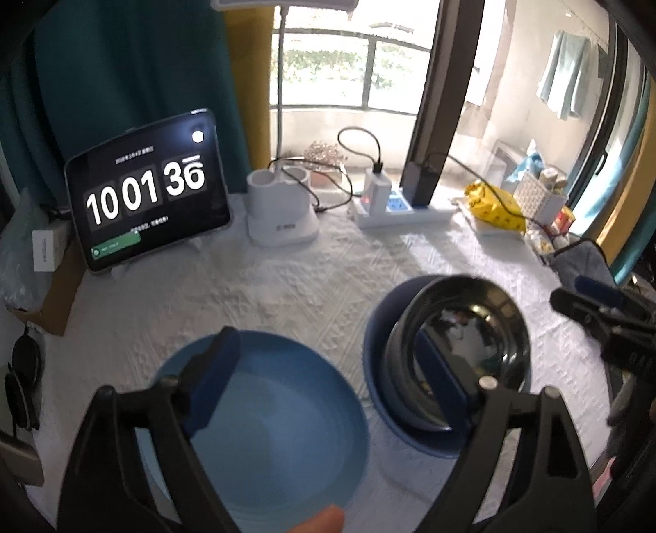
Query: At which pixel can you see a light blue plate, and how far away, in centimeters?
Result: (x=279, y=413), 20 centimeters
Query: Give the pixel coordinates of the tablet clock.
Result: (x=147, y=192)
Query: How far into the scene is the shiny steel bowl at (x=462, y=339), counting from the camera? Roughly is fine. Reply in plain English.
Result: The depth of the shiny steel bowl at (x=462, y=339) is 18 centimeters.
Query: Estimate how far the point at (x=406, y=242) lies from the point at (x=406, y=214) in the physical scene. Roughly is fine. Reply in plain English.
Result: The vector from the point at (x=406, y=214) to the point at (x=406, y=242) has a length of 5 centimeters.
